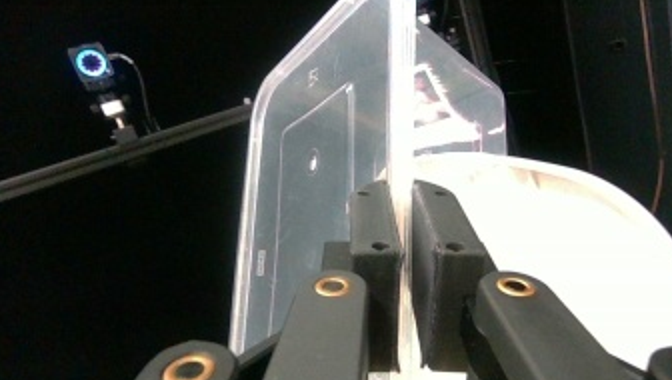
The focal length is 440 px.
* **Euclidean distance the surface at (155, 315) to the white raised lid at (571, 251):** 46in.
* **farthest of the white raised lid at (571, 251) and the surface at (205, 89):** The surface at (205, 89).
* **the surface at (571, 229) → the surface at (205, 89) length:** 44in.
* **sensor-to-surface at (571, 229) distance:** 5in.
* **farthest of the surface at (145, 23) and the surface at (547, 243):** The surface at (145, 23).
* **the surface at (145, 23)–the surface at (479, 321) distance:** 47in.
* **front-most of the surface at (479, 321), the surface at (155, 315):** The surface at (479, 321).
